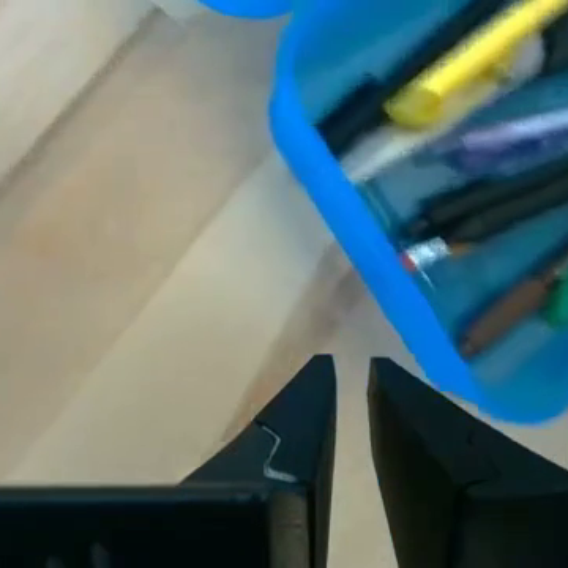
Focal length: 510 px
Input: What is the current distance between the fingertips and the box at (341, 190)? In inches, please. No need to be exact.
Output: 2 in.
